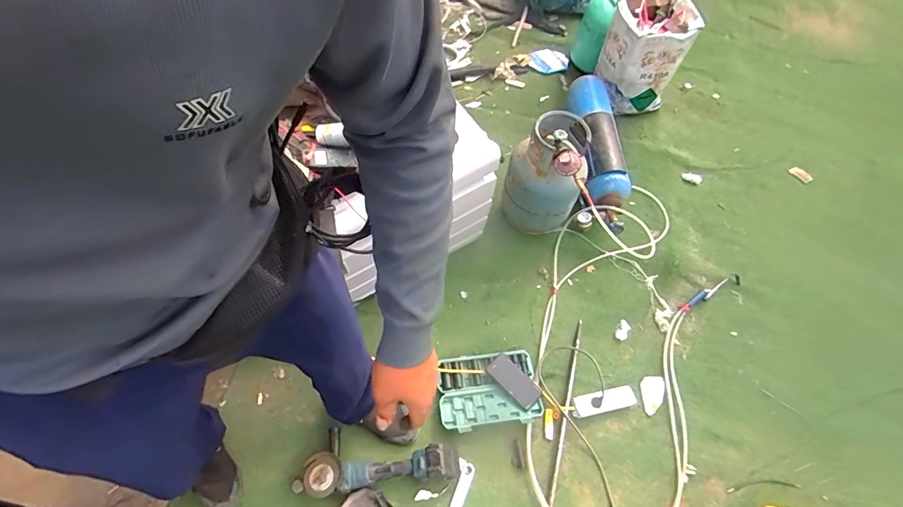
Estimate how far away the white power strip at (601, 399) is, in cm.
123.8
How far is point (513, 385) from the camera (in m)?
1.238
